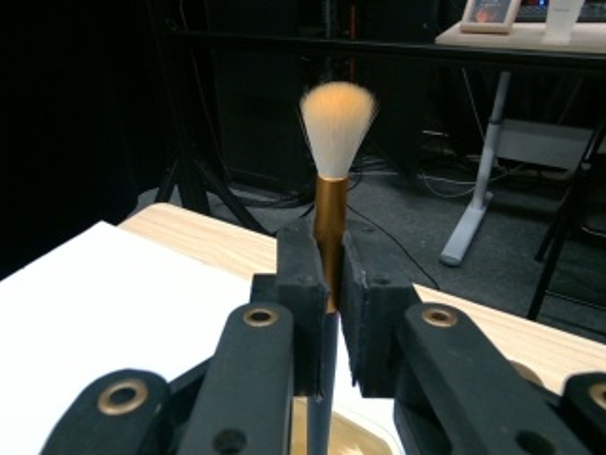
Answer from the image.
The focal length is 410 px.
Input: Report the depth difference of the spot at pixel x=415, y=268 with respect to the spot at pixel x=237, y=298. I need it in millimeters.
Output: 990 mm more distance.
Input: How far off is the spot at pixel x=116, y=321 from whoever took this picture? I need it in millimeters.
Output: Approximately 429 mm.
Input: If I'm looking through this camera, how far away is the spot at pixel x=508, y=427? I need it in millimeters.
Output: 49 mm or so.
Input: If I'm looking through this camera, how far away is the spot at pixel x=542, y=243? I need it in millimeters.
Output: Its depth is about 1416 mm.
